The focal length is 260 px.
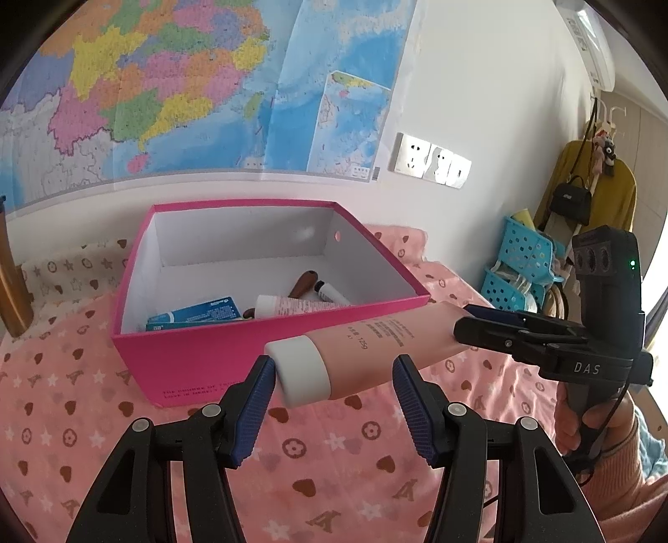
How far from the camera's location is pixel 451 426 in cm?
6.9

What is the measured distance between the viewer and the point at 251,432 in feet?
0.254

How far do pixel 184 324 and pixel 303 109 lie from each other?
0.347 m

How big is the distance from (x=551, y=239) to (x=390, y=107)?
0.894 meters

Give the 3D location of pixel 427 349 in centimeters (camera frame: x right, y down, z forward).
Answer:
(5.7, 3.4, 15.0)

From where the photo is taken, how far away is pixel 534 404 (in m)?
0.276

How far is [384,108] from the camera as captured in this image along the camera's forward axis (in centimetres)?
37.0

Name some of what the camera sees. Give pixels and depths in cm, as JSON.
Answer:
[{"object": "pink tube", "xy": [375, 346], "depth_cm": 13.6}, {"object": "open pink box", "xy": [200, 359], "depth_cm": 17.4}, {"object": "white cap", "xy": [301, 371], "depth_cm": 11.6}]

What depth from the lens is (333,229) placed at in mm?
421

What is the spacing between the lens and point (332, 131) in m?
0.366

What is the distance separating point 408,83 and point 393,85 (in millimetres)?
38

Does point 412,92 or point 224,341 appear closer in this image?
point 224,341

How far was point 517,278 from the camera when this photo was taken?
2.530 ft

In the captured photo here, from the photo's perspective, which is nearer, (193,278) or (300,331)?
(300,331)

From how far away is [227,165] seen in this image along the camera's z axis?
0.328 metres

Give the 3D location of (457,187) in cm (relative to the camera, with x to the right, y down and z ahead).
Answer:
(31.4, -27.3, 56.6)

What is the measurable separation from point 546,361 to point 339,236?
0.352m

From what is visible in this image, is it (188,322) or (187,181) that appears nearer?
(188,322)
